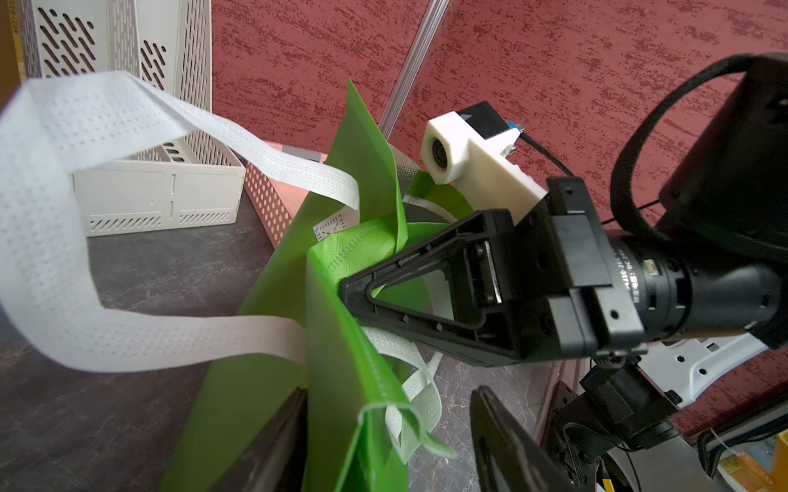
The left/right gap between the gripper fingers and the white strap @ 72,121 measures 4 inches left.
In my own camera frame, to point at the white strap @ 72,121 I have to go up.
